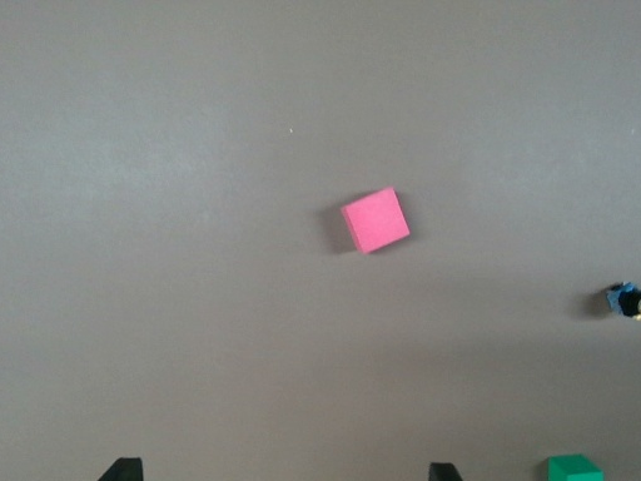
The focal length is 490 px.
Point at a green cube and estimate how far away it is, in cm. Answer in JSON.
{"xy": [576, 479], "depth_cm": 64.4}
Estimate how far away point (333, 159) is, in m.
0.606
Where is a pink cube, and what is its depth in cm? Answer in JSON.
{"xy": [376, 219], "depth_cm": 56.3}
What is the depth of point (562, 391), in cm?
67.4
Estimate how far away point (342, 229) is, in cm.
62.2
